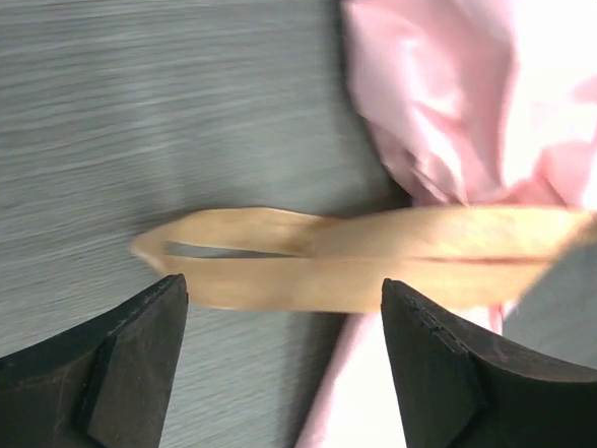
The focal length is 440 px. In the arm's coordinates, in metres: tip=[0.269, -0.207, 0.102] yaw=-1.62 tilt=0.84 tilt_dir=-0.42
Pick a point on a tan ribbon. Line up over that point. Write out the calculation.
Tan ribbon: pixel (471, 255)
Spot straight below the gripper: (222, 251)
Error right in the picture ≈ 0.112 m
Error up in the picture ≈ -0.001 m
Picture right, in the arm's axes = (cos(yaw), sin(yaw)) = (cos(-1.62), sin(-1.62)) = (-0.049, -0.999)
Picture up, in the arm's axes = (-sin(yaw), cos(yaw)) = (0.999, -0.049)
Move = error right × picture right + error up × picture up = 0.112 × (-0.049, -0.999) + (-0.001) × (0.999, -0.049) = (-0.006, -0.112) m
New position = tip + move = (0.269, -0.207) + (-0.006, -0.112) = (0.263, -0.319) m
Distance to move = √((-0.006)² + (-0.112)²) = 0.112 m
Lined up already (within 0.02 m)? 0.112 ≥ 0.02, so no
